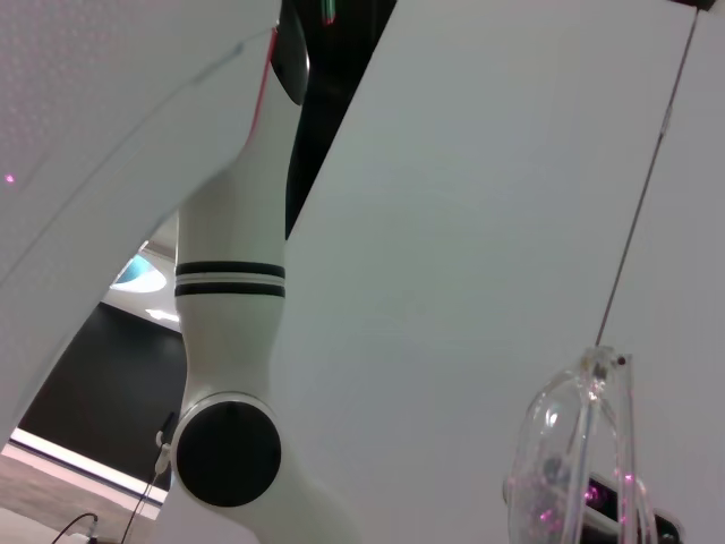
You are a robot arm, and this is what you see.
Give me the depth of the point at (339, 482). In m, please. Return JSON.
=> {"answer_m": 0.752}
Depth reading at the point at (70, 207), in m? Return JSON.
=> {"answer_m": 0.227}
Depth of the point at (303, 336) from the viewer, in m? Return JSON.
=> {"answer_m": 0.803}
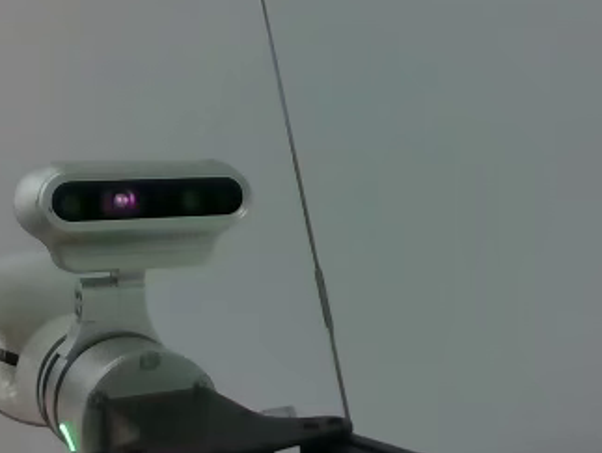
Give me the depth of the point at (159, 334). In m, please. Return JSON.
=> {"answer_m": 0.824}
Depth reading at the point at (103, 101), in m? Return JSON.
=> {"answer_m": 0.810}
Depth of the point at (548, 427) from the viewer, in m? Return JSON.
=> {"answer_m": 0.857}
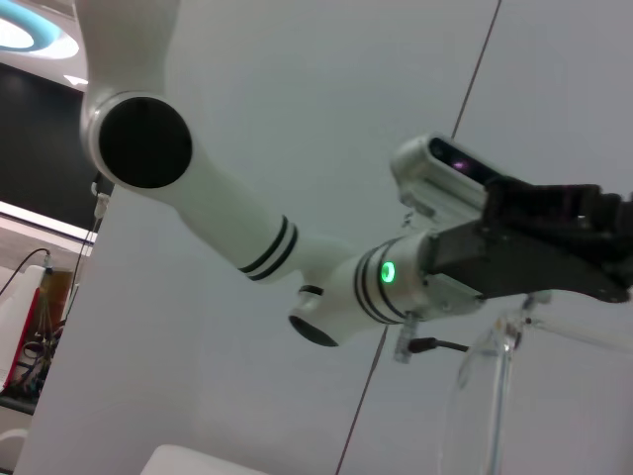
Give me the depth of the point at (3, 301). In m, please. Return JSON.
=> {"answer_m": 1.990}
Depth reading at the point at (398, 427), in m? Return JSON.
=> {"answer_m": 0.774}
Depth of the point at (154, 456) from the viewer, in m? Return JSON.
=> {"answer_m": 0.682}
